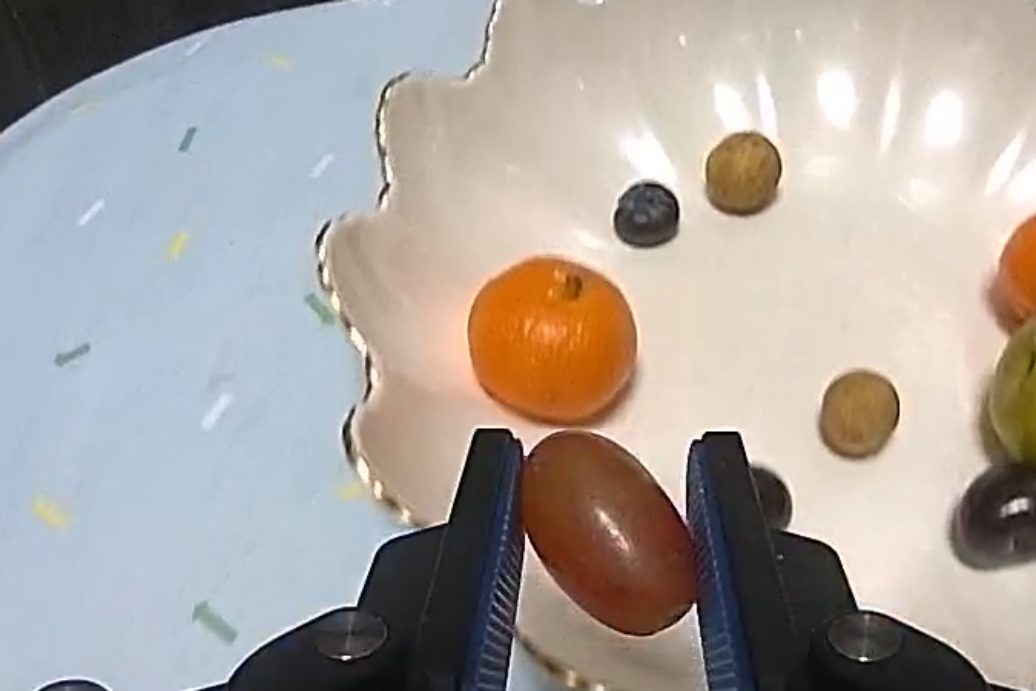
Distance, the red oval fruit seen at <610, 532> to the scalloped bowl seen at <924, 52>? Roughly is fine. -> The segment joining the red oval fruit seen at <610, 532> and the scalloped bowl seen at <924, 52> has a length of 0.27 meters.
Which object lies further away from the lens, the scalloped bowl seen at <924, 52> or the red oval fruit seen at <610, 532>? -> Of the scalloped bowl seen at <924, 52> and the red oval fruit seen at <610, 532>, the one sitting further away is the scalloped bowl.
